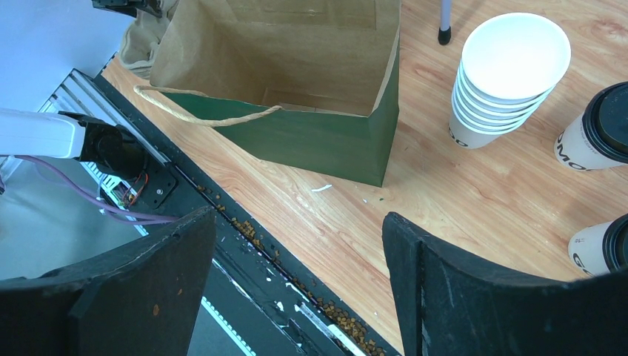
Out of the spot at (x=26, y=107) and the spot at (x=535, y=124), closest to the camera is the spot at (x=535, y=124).
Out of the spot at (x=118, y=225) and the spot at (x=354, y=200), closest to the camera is the spot at (x=354, y=200).
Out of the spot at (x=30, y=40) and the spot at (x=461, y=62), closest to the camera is the spot at (x=461, y=62).
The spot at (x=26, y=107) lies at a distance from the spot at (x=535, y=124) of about 98 cm.
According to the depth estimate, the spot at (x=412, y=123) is 50 cm from the camera.
